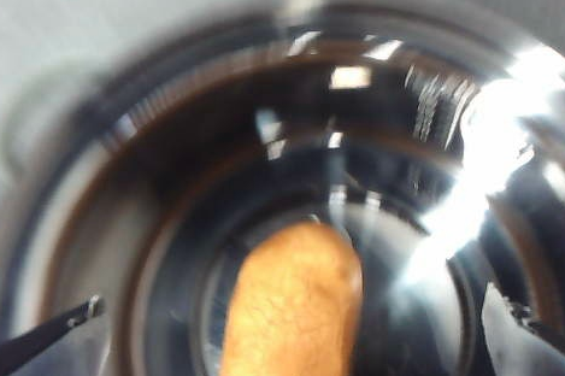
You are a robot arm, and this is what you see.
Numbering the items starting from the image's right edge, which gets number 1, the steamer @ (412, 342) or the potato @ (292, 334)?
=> the steamer
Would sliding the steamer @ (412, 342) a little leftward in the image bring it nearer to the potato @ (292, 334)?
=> yes
